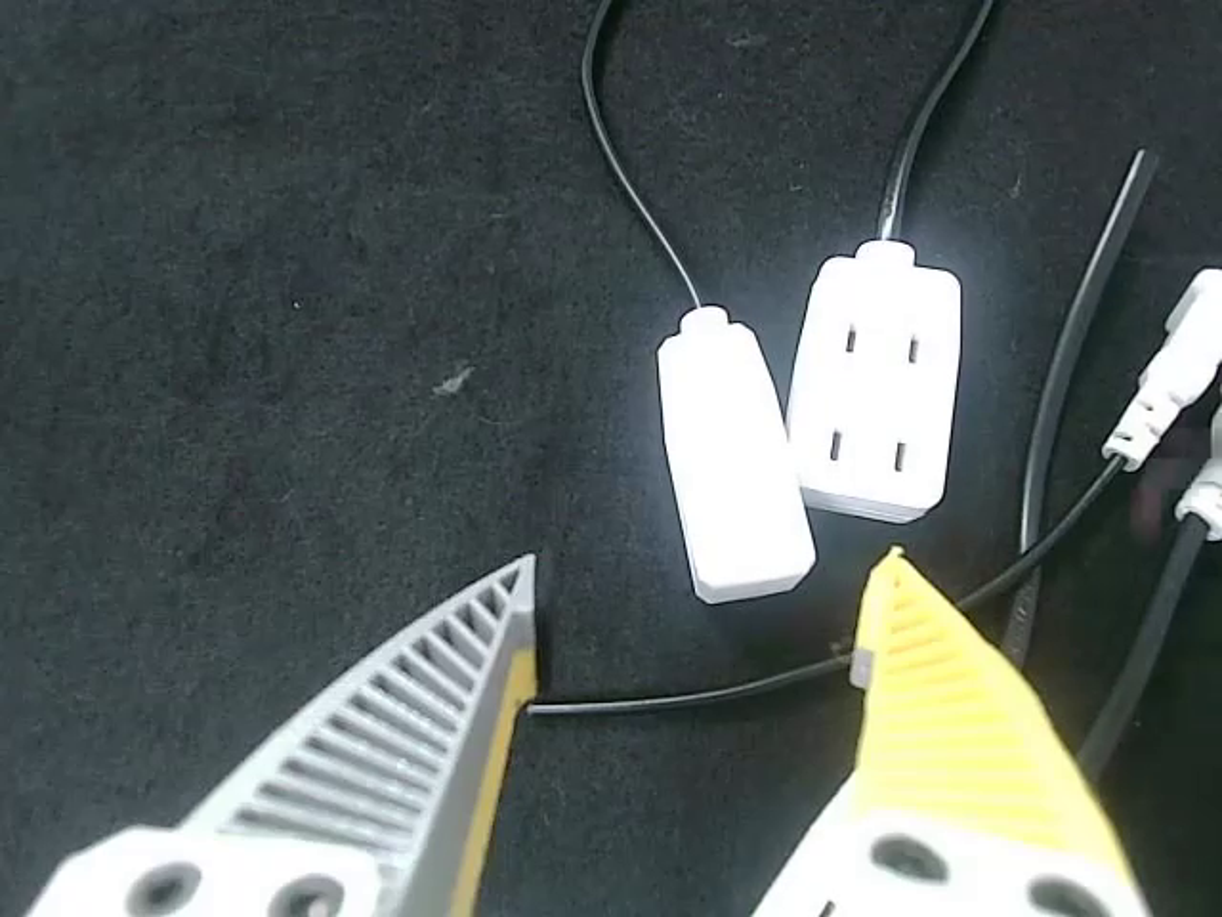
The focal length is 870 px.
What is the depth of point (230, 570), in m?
0.178
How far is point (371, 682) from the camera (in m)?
0.100
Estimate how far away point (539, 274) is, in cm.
18.9
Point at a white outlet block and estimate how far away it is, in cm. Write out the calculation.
Pixel: (875, 371)
Endpoints: (858, 514), (890, 241)
Span in pixels = sqrt((890 - 858)^2 + (514 - 241)^2) = 275 px
Physical span ≈ 5.5 cm
Depth = focal length * physical span / span in pixels = 870 * 5.5 / 275 = 17.4 cm
